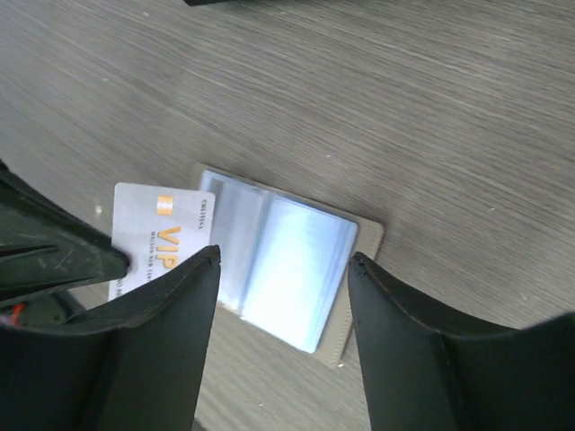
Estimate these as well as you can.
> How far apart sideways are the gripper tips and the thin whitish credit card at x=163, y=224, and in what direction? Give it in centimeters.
Left 7.0 centimeters
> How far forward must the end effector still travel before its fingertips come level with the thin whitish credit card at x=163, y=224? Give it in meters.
~0.044 meters
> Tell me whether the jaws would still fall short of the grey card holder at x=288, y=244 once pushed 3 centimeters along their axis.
Yes
